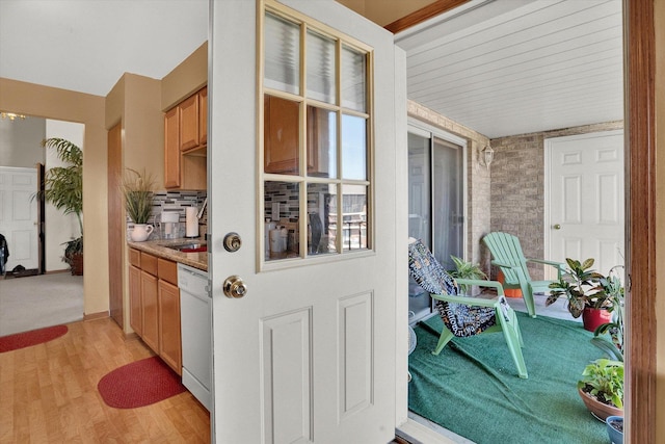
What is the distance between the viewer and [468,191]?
433 cm

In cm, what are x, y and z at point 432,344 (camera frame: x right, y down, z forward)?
(88, 107, 287)

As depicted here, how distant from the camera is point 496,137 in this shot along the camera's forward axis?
4789 millimetres

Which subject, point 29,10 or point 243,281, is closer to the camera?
point 243,281

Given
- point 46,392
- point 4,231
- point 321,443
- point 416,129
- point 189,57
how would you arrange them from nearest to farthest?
point 321,443 → point 46,392 → point 189,57 → point 416,129 → point 4,231

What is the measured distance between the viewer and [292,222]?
126 cm

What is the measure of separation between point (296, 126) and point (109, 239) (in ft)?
10.9

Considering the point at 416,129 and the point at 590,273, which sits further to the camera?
the point at 416,129

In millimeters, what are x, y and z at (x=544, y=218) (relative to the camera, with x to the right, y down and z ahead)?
(2818, -41, 4363)

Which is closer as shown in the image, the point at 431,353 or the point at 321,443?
the point at 321,443

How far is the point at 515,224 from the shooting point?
4605mm

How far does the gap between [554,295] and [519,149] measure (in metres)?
2.68

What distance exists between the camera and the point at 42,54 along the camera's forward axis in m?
2.71

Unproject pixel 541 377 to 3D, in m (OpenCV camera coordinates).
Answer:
(1.45, 1.08, 2.28)

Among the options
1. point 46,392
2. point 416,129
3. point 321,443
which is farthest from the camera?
point 416,129

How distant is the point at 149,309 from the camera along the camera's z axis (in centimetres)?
263

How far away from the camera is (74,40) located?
2527mm

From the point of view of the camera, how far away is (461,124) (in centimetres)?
404

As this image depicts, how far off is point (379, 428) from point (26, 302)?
495 cm

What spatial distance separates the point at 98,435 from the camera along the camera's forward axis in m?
1.77

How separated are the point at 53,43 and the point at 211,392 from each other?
3044mm

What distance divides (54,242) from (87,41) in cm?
507

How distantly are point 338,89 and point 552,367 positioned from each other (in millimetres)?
2522
